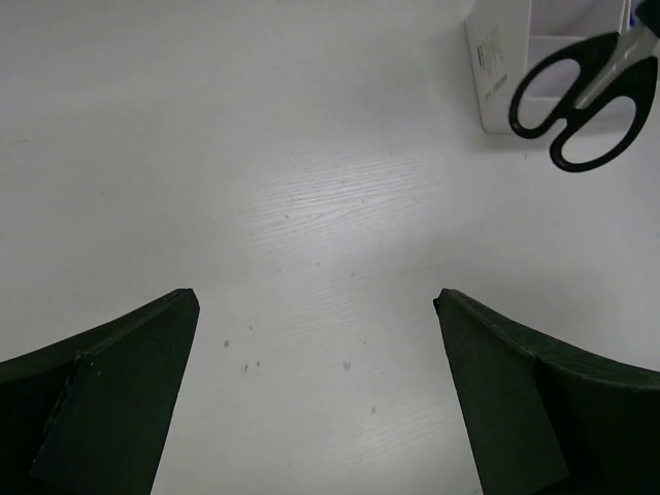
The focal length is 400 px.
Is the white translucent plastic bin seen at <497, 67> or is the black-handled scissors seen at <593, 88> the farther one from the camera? the white translucent plastic bin
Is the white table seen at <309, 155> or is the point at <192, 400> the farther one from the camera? the white table seen at <309, 155>
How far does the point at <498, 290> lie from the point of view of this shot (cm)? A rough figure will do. 40 centimeters
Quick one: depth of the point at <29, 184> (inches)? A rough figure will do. 14 inches
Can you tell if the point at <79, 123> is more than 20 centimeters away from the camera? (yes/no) yes
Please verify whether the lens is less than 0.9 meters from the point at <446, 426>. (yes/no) yes
